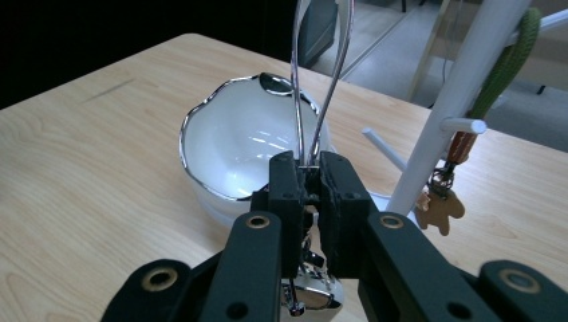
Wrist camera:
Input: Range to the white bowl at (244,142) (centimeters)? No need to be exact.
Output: Roughly 31 cm from the viewpoint.
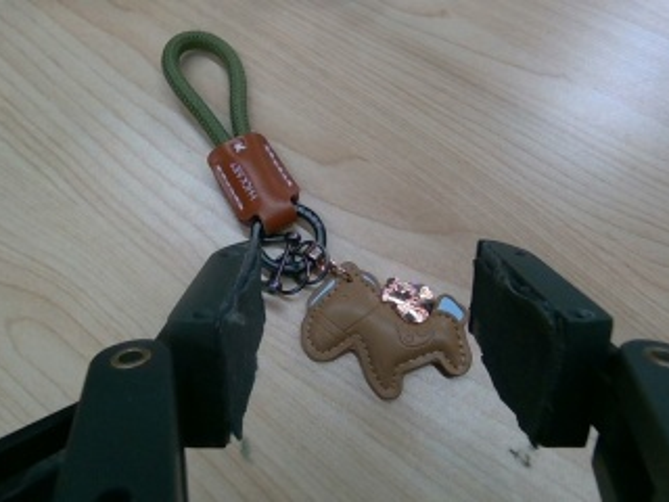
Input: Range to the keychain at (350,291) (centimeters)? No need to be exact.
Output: Roughly 16 cm from the viewpoint.
